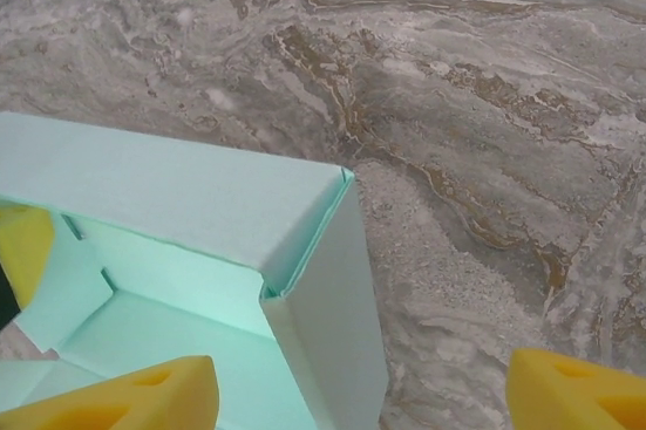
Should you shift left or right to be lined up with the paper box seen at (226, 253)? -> The paper box seen at (226, 253)? left.
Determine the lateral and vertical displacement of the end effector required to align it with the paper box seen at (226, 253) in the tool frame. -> It's 1.1 in left and 0.8 in up.
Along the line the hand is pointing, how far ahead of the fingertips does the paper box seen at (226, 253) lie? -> Something like 0.5 in.
